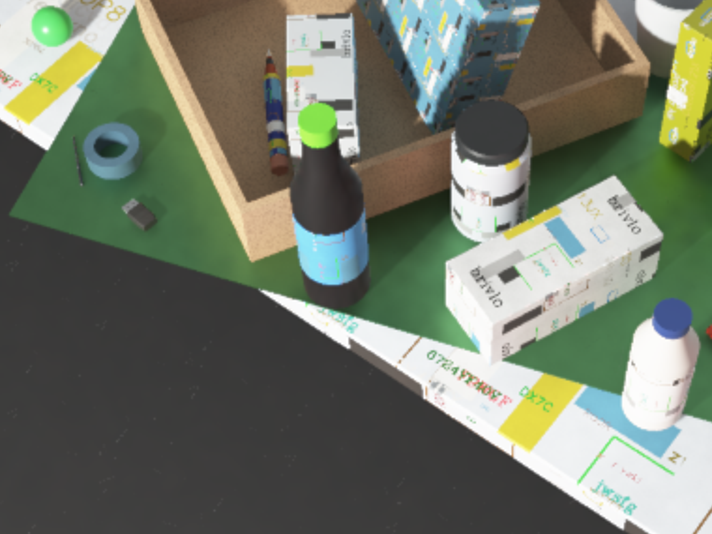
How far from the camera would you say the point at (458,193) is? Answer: ~1.36 m
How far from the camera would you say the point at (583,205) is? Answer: ~1.34 m
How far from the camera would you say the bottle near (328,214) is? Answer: ~1.26 m
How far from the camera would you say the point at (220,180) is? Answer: ~1.40 m
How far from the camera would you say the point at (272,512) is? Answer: ~2.12 m
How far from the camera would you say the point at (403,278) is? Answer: ~1.39 m
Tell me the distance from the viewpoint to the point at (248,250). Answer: ~1.40 m
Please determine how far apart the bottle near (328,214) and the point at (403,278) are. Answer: ~0.16 m
